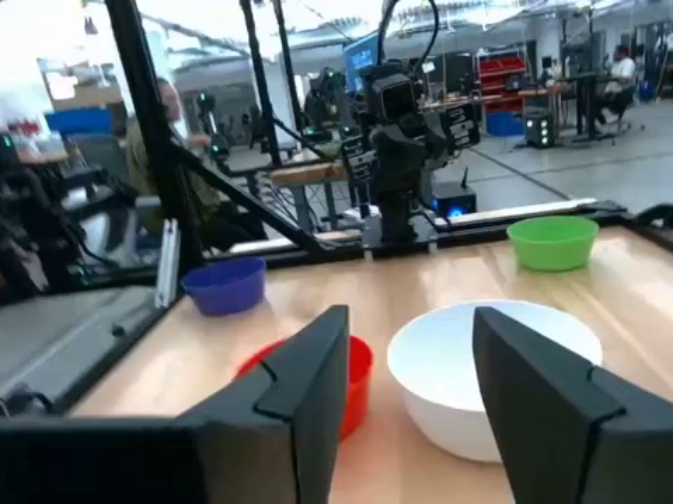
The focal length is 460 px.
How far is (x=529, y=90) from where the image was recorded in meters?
5.580

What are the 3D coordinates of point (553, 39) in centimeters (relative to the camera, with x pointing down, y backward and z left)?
(-261.3, -533.7, -266.5)

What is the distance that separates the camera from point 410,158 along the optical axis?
588 mm

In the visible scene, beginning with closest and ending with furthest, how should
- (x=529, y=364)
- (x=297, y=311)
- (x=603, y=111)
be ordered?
(x=529, y=364)
(x=297, y=311)
(x=603, y=111)

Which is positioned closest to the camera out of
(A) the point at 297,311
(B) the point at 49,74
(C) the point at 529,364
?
(C) the point at 529,364

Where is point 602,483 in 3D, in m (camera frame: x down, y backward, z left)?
(0.029, -0.054, -0.034)

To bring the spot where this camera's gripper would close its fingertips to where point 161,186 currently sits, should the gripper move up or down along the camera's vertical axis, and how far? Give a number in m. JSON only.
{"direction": "up", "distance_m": 0.123}

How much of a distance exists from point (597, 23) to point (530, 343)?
21.605ft

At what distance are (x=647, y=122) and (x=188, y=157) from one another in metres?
6.583

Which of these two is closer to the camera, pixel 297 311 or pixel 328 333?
pixel 328 333

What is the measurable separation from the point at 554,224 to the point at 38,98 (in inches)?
217.79

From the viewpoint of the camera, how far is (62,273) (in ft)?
2.759

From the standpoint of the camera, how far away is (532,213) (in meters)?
0.784

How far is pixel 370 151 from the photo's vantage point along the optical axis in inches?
23.85

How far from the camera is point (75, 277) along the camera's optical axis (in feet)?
2.786

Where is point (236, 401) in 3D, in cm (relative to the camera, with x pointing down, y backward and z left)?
(2.1, -6.4, 1.4)

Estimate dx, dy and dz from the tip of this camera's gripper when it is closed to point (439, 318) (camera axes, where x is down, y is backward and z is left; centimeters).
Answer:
(4.1, -29.2, -7.3)

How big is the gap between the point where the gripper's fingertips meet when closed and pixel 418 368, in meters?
0.279

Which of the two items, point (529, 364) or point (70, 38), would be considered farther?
point (70, 38)

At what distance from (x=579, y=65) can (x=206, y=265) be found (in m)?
6.059

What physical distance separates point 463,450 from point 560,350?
25.2 cm

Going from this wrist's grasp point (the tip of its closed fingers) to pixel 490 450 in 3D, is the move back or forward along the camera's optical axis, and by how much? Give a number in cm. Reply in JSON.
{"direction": "forward", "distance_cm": 17.8}

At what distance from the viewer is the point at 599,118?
5548 mm

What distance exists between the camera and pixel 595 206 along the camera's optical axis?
2.453 feet

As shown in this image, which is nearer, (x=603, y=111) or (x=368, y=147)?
(x=368, y=147)

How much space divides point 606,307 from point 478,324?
1.489 feet

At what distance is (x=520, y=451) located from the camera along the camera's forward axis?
0.078 meters
